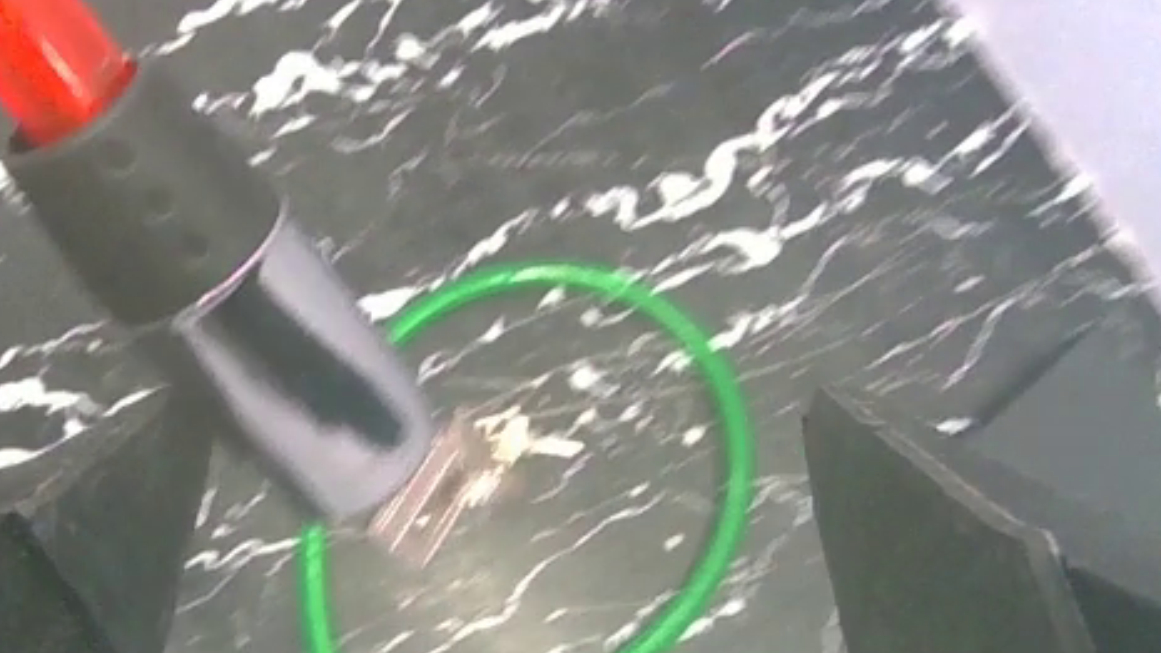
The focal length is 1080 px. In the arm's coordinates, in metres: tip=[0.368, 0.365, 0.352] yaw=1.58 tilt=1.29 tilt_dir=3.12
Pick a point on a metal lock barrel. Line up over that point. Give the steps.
Metal lock barrel: pixel (297, 370)
Where the gripper would land: (426, 629)
Gap right in the image ≈ -0.026 m
Gap up in the image ≈ -0.006 m, after correcting for the viewing angle (in raw pixels, the point is above the landing spot)
Image right, in the arm's axes = (cos(yaw), sin(yaw)) = (cos(1.58), sin(1.58)) = (-0.009, 1.000)
Image up, in the arm's axes = (-sin(yaw), cos(yaw)) = (-1.000, -0.009)
Move = gap right × image right + gap up × image up = -0.026 × (-0.009, 1.000) + (-0.006) × (-1.000, -0.009) = (0.006, -0.026) m
New position = tip + move = (0.368, 0.365) + (0.006, -0.026) = (0.374, 0.339) m
Distance to move = √(0.006² + (-0.026)²) = 0.027 m
Lined up already (within 0.02 m)? 0.027 ≥ 0.02, so no
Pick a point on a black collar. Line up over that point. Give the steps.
Black collar: pixel (138, 210)
Where the gripper would land: (426, 629)
Gap right in the image ≈ -0.042 m
Gap up in the image ≈ 0.006 m
Image right, in the arm's axes = (cos(yaw), sin(yaw)) = (cos(1.58), sin(1.58)) = (-0.009, 1.000)
Image up, in the arm's axes = (-sin(yaw), cos(yaw)) = (-1.000, -0.009)
Move = gap right × image right + gap up × image up = -0.042 × (-0.009, 1.000) + 0.006 × (-1.000, -0.009) = (-0.006, -0.042) m
New position = tip + move = (0.368, 0.365) + (-0.006, -0.042) = (0.362, 0.323) m
Distance to move = √((-0.006)² + (-0.042)²) = 0.042 m
Lined up already (within 0.02 m)? 0.042 ≥ 0.02, so no
